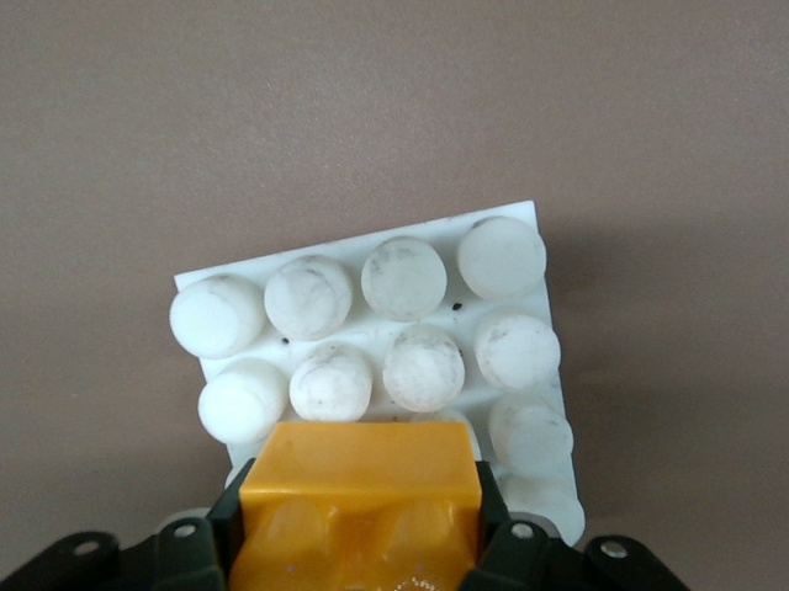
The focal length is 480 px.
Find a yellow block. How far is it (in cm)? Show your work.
Position in the image: (354, 505)
Edge pixels: (242, 506), (478, 506)
Size in the image = 478 - 242 = 236 px
Actual size: about 6.1 cm
Distance from the camera = focal length * actual size / size in the image = 480 * 6.1 / 236 = 12.4 cm
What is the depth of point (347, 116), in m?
0.162
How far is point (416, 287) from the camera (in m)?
0.151
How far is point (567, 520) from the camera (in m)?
0.170
